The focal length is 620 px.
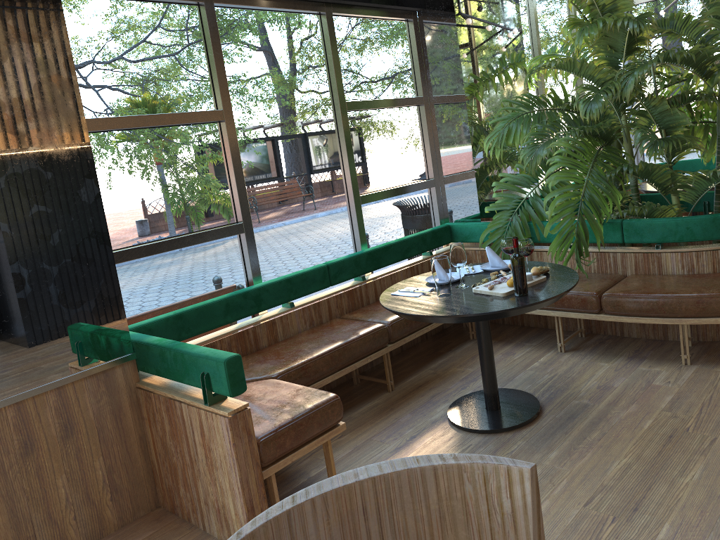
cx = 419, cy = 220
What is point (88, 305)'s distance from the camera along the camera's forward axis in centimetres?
282

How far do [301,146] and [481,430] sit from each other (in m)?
2.23

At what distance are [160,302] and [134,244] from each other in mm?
365

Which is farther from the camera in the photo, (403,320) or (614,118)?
(614,118)

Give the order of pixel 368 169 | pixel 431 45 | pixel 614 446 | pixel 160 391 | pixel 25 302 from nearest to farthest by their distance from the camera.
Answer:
pixel 25 302
pixel 160 391
pixel 614 446
pixel 368 169
pixel 431 45

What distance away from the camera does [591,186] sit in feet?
14.3

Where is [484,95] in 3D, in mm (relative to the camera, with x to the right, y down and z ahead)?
(549, -1053, 5266)

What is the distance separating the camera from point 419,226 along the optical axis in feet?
17.3

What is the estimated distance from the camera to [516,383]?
3909 mm

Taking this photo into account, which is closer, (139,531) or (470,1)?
(139,531)

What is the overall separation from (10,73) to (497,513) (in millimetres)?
2690

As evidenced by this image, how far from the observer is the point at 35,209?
2.66 meters

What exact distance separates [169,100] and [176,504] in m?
2.15

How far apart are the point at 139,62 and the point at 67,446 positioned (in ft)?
6.58

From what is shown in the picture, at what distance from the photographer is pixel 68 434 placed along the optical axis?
2746mm

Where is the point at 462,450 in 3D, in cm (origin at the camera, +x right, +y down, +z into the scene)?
(22, 117, 319)

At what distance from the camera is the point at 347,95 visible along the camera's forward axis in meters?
4.66

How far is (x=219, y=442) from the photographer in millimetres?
2551

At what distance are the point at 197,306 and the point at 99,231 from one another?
0.79m

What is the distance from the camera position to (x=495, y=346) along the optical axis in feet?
15.2

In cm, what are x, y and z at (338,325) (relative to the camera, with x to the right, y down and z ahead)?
(-52, 68, 405)

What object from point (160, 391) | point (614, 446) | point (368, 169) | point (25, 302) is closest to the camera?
point (25, 302)

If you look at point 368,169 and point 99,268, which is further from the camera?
point 368,169
